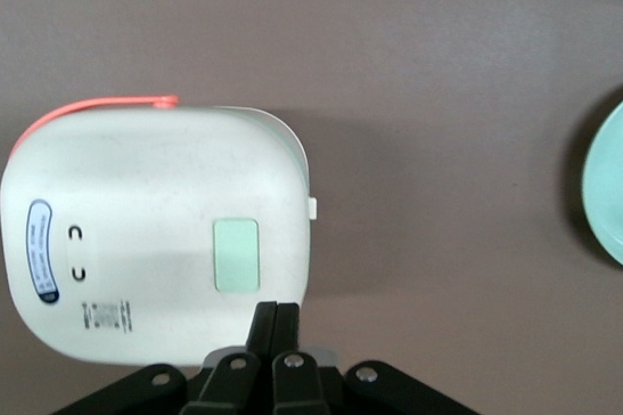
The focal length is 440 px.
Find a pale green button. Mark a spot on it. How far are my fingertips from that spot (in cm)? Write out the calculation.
Where the fingertips would meet: at (281, 316), depth ≈ 15.5 cm
Pale green button: at (234, 235), depth ≈ 24.9 cm
Ahead = object depth - fingertip depth = 24.9 - 15.5 = 9.4 cm
Right of the fingertips ≈ -3.3 cm
Down from the fingertips ≈ -1.3 cm
Straight-line distance = sqrt(ahead^2 + right^2 + down^2) = sqrt(9.4^2 + (-3.3)^2 + (-1.3)^2) = 10.0 cm
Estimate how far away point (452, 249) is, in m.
0.43
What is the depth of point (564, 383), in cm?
45.1
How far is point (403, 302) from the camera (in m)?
0.44
